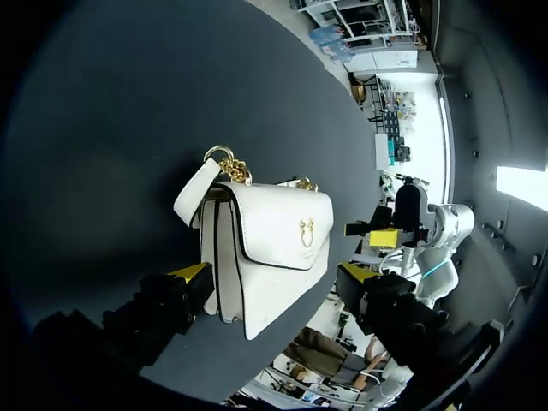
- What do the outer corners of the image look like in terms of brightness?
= The corners are mostly dark, with a black rounded border as from a wide-angle lens.
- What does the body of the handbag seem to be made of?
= It seems to be made of leather or a leather-like material.
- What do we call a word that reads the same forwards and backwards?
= A word that reads the same forwards and backwards is called a palindrome.
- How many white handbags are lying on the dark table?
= There is one white handbag on the table.
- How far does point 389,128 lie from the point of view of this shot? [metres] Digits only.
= 3.809
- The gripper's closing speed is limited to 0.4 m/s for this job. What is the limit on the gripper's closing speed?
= 0.4 m/s
